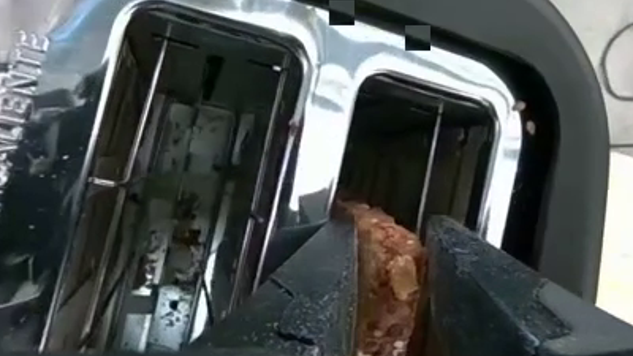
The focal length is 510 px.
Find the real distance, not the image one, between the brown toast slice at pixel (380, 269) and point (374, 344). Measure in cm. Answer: 1.6
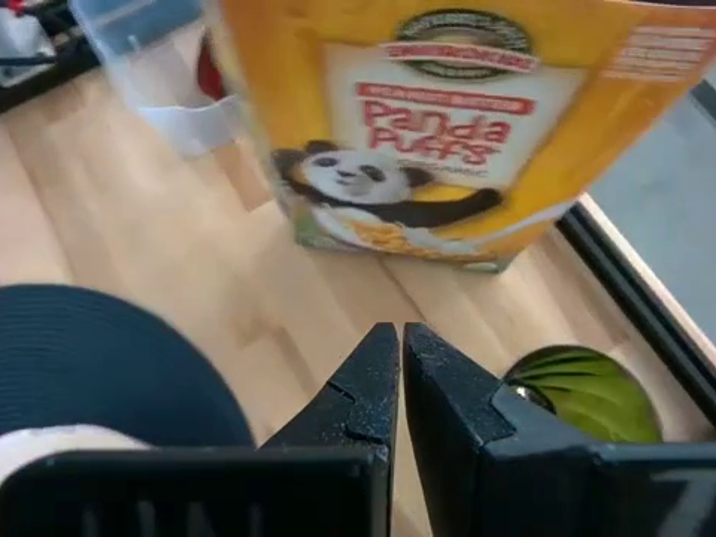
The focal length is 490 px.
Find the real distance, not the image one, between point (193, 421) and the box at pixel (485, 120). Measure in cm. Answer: 29.2
